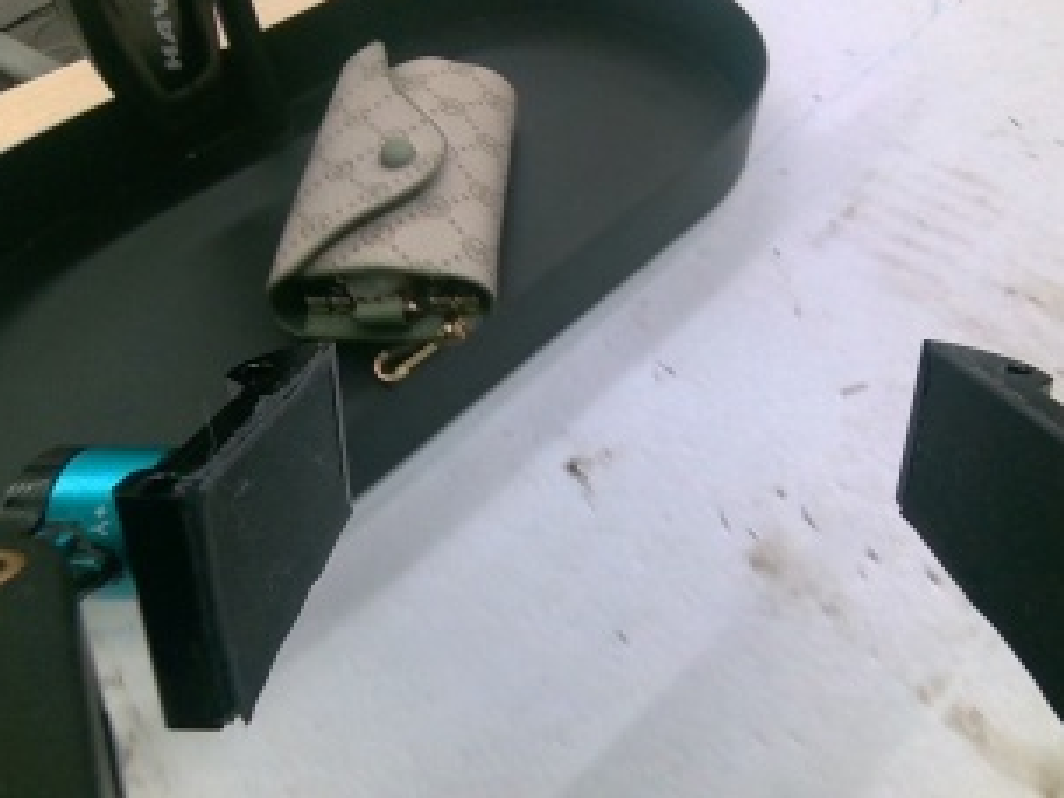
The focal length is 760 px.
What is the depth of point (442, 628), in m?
0.170
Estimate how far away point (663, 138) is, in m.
0.274
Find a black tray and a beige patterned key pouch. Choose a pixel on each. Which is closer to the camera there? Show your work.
Black tray: at (54, 313), depth ≈ 22.6 cm
Beige patterned key pouch: at (383, 278), depth ≈ 20.5 cm
Comparison: 20.5 < 22.6
Closer to the camera: beige patterned key pouch
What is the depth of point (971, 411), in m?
0.091
